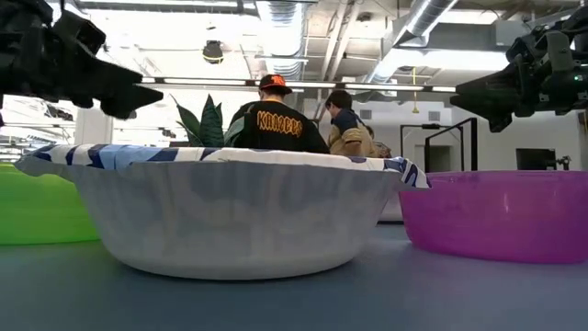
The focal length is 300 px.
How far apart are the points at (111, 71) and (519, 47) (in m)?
0.543
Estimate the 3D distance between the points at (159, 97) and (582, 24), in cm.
58.2
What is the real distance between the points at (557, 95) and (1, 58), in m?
0.700
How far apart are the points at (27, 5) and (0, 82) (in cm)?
10.5
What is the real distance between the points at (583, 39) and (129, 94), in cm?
62.4
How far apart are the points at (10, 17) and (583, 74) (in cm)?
72.2
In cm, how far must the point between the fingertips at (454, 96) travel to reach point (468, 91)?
2.8
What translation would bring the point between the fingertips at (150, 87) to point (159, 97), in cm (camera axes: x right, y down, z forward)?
-0.1, 0.6, 2.9
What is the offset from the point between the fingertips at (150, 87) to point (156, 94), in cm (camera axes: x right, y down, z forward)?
-0.5, 0.2, 3.0
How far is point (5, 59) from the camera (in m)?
0.371
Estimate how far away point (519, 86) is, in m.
0.375
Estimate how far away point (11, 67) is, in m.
0.368
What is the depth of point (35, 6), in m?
0.393
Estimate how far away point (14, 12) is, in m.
0.378
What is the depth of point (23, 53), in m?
0.304
